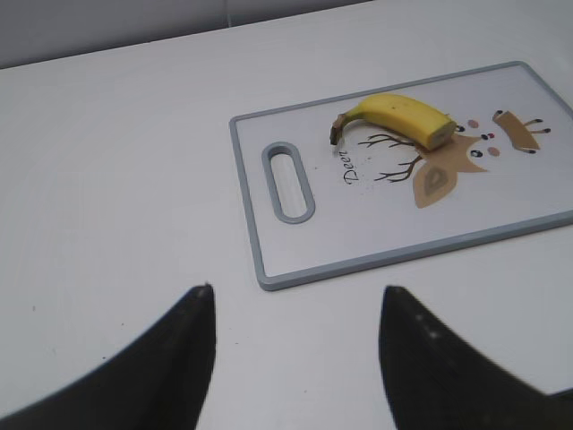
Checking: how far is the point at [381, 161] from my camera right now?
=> 45.0 cm, roughly.
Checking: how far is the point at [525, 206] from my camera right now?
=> 40.2 cm, roughly.
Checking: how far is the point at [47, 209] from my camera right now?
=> 45.3 cm, roughly.
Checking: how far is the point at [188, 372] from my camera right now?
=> 9.5 cm, roughly.
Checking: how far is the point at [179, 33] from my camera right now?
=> 66.8 cm, roughly.
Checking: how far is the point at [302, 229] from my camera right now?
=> 40.5 cm, roughly.
